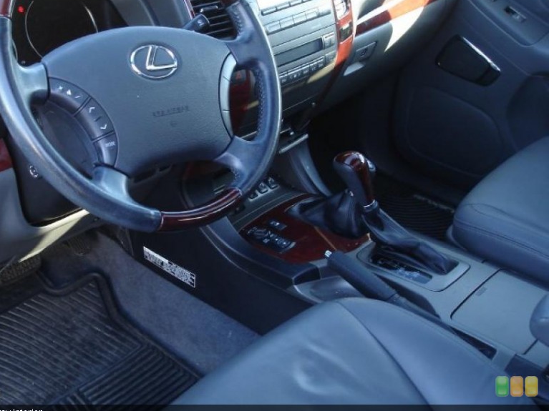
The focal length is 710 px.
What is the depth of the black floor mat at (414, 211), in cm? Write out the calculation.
Edges: (374, 184), (451, 223)
Actual size ≈ 32.5 cm
Size in the image = √((451 - 374)² + (223 - 184)²) = 86 px
Distance = focal length · actual size / size in the image = 710 · 32.5 / 86 = 268.3 cm
